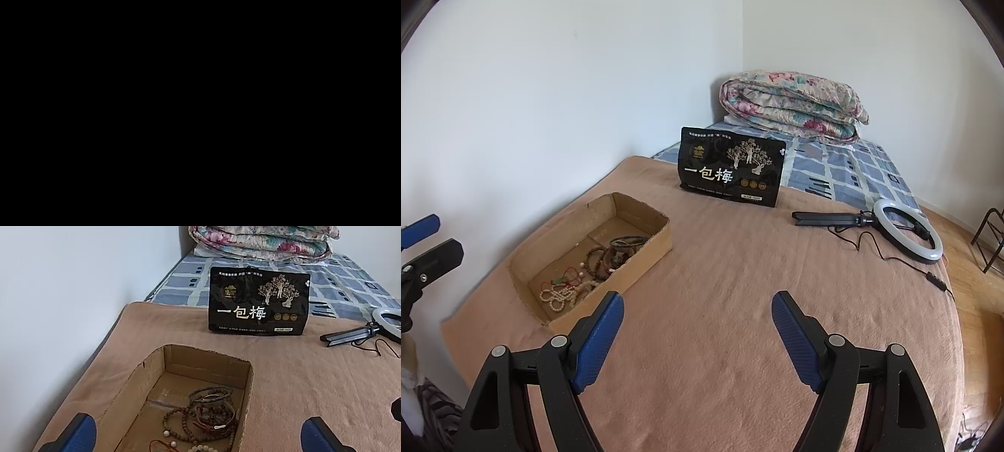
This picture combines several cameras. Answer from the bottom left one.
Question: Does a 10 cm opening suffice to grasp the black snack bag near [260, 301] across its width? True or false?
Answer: False.

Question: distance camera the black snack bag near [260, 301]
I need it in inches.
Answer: 22.0 in.

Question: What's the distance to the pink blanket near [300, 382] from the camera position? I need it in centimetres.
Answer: 45.3 cm.

